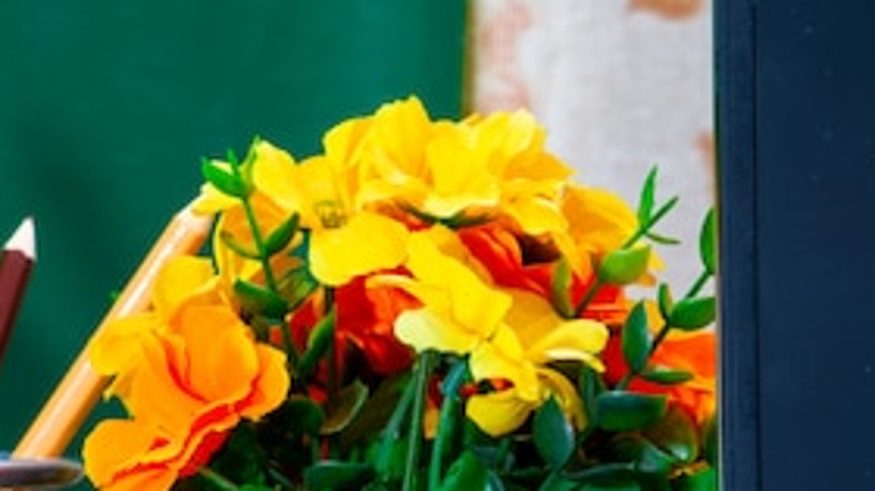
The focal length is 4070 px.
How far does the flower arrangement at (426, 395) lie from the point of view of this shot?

31.9in

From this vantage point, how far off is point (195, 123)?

40.7in

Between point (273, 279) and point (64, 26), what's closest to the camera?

Point (273, 279)

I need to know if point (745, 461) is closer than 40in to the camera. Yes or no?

Yes

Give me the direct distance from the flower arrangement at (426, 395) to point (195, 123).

9.6in

